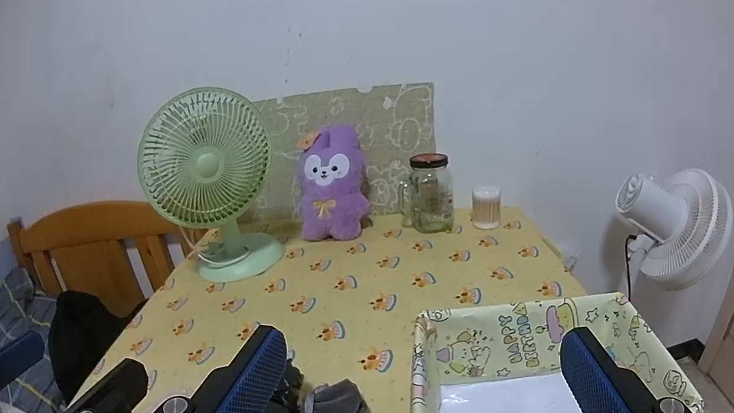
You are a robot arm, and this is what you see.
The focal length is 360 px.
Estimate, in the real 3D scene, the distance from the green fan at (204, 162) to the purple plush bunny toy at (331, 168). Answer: 26.6 centimetres
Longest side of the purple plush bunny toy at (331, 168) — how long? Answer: 22.5 centimetres
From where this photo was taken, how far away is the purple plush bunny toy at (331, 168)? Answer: 66.9 centimetres
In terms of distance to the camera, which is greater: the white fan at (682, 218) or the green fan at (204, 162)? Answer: the white fan
